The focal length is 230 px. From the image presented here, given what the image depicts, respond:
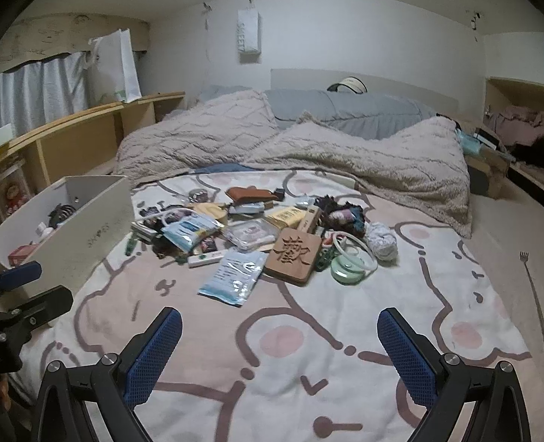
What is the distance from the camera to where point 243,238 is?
1.184 ft

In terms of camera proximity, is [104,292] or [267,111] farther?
[267,111]

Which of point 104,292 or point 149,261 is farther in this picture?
point 149,261

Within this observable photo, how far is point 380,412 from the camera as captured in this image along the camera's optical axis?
0.444ft

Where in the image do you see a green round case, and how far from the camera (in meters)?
(347, 272), 0.299 meters

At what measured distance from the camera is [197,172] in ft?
2.352

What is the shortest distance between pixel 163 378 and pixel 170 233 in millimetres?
240

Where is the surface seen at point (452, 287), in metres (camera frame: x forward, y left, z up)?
(0.252, -0.263, -0.090)

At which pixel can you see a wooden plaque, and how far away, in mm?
(294, 255), 321 mm

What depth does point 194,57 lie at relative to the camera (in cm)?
112.8

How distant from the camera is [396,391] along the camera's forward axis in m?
0.150

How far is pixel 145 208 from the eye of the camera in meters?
0.510

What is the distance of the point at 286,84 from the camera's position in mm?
1160

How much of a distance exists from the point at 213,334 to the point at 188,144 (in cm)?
68.3

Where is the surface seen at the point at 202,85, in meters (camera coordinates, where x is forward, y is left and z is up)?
(1.227, 0.433, 0.855)

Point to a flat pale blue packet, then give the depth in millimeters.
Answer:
(233, 275), 306 millimeters

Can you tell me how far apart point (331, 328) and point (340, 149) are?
0.519 metres

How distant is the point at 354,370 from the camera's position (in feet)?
0.595

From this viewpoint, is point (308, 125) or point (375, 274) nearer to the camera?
point (375, 274)

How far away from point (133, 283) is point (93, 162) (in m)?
1.008

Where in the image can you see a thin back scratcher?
(537, 296)
